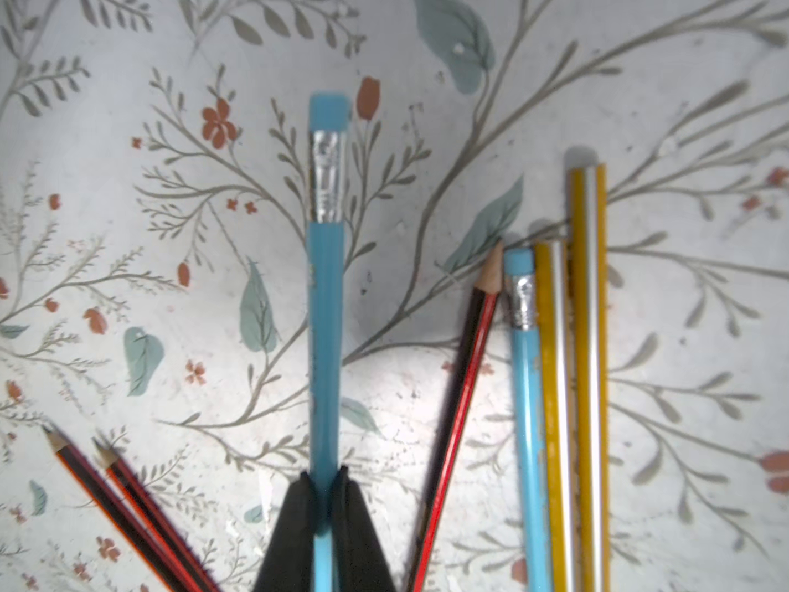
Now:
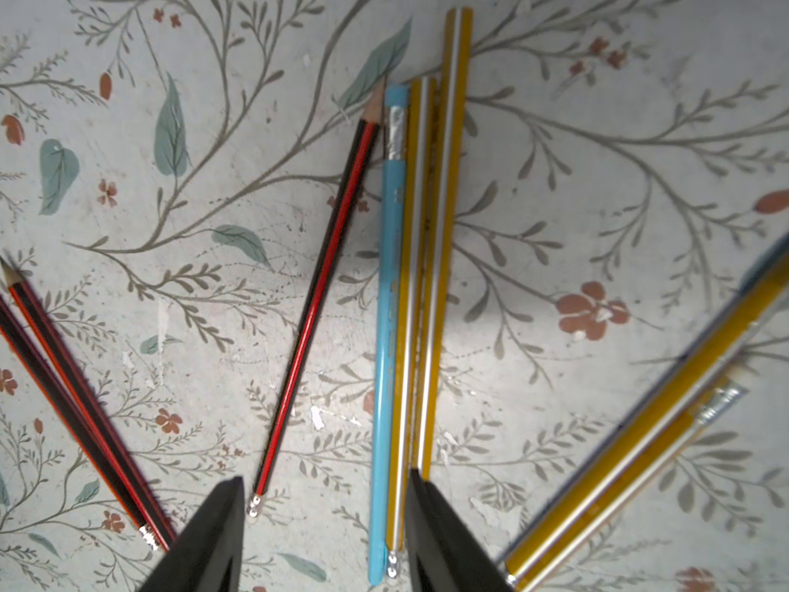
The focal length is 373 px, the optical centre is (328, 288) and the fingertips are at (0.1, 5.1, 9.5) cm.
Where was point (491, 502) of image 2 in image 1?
out of view
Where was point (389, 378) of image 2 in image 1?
[545, 550]
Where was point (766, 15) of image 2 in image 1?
out of view
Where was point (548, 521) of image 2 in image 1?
out of view
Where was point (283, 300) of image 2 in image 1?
[401, 468]
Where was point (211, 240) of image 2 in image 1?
[311, 411]
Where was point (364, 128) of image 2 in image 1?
[484, 299]
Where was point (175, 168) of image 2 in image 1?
[265, 344]
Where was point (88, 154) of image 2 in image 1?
[172, 337]
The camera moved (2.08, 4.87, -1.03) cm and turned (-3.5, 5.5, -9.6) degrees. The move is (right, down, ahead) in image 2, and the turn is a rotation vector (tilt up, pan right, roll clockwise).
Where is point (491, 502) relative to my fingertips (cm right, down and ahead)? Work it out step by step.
In image 1: out of view, so can't triangulate
Depth by eye ≈ 14.7 cm
Right of the camera ≈ 6.4 cm
Down from the camera ≈ 7.9 cm
Offset = (right, down, depth) - fingertips = (6.4, 7.9, 14.7) - (0.1, 5.1, 9.5) = (6.3, 2.8, 5.2) cm
Is that point where the fingertips would close? no
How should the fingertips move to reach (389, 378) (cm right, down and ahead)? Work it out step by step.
In image 1: (545, 550)
Lens distortion: small
Corrected for the turn = (545, 550) rotated by (3.5, -5.5, 9.6) degrees = (452, 534)
Shift in y = 534 - 378 = 156 px
Pixels from centre = 534 - 288 = 246 px
Depth = (focal length · move down - pixels from centre · move ahead) / shift = (373 · 4.87 - 246 · (-1.03)) / 156 = (1816.51 - (-253.38)) / 156 = 2069.89 / 156 = 13.3 cm
Right of the camera ≈ 2.2 cm
Down from the camera ≈ 3.0 cm
Offset = (right, down, depth) - fingertips = (2.2, 3.0, 13.3) - (0.1, 5.1, 9.5) = (2.1, -2.1, 3.8) cm
Is that point where the fingertips would close? no
